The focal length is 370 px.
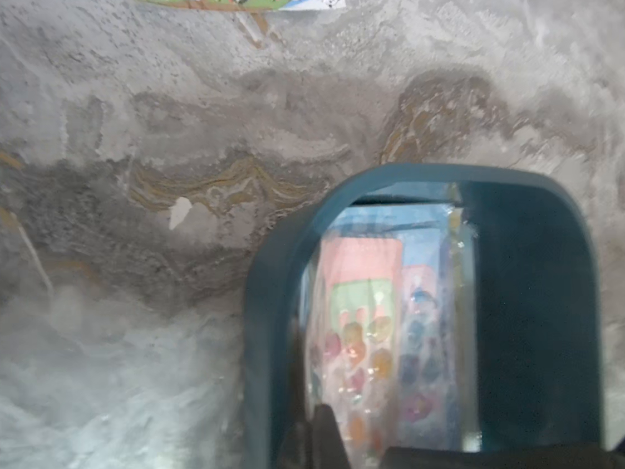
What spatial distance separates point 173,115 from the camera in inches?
5.80

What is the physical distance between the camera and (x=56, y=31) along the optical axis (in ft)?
0.421

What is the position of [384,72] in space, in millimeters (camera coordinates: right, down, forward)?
(38, -81, 195)

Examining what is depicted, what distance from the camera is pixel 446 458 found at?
153mm

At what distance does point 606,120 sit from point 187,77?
330mm

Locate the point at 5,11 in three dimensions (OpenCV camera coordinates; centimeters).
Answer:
(-10.3, -7.0, 12.1)

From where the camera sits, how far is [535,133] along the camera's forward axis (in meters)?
0.257

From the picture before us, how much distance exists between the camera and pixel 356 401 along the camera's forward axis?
15.9cm

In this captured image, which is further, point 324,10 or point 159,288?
point 324,10

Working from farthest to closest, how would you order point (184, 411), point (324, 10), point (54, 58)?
point (324, 10) → point (184, 411) → point (54, 58)

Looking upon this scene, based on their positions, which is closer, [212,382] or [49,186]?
[49,186]

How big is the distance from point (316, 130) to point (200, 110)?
0.055 m

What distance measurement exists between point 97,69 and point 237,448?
0.152 m

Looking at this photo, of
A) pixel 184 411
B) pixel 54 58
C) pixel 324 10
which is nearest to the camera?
pixel 54 58

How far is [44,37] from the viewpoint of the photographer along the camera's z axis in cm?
12.7

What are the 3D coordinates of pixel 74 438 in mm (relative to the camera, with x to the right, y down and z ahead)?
(-84, 67, 137)

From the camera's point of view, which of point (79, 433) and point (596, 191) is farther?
point (596, 191)

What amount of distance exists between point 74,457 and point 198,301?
0.064 meters

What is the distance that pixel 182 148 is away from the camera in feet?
0.490

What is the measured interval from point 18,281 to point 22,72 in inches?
2.62

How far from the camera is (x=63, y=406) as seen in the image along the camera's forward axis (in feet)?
0.442

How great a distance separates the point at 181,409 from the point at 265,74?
136 mm

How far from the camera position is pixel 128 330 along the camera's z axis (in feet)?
0.470
